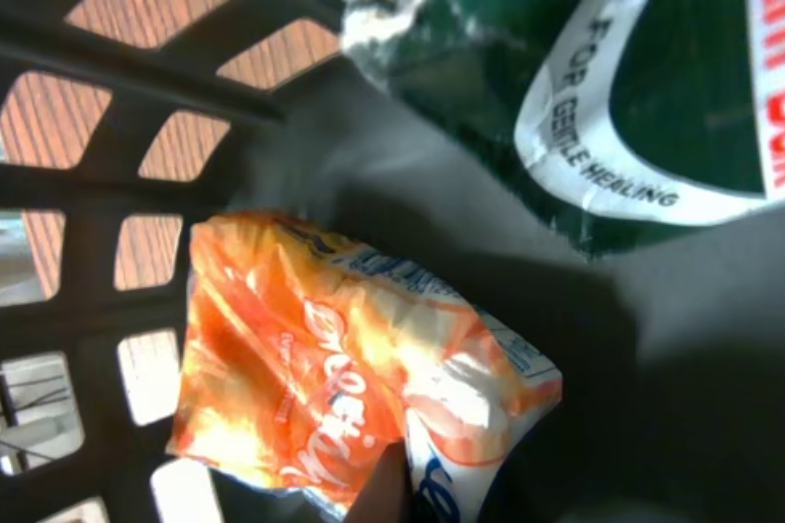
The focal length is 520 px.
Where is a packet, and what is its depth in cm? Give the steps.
Location: (345, 360)
Edges: (295, 486), (402, 258)
Apparent size = √((402 - 295)² + (486 - 258)²) = 252 px
Actual size ≈ 4.3 cm
Depth = focal length × actual size / apparent size = 520 × 4.3 / 252 = 8.9 cm
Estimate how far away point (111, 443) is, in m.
0.105
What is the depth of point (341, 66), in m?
0.094
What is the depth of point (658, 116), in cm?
5.2
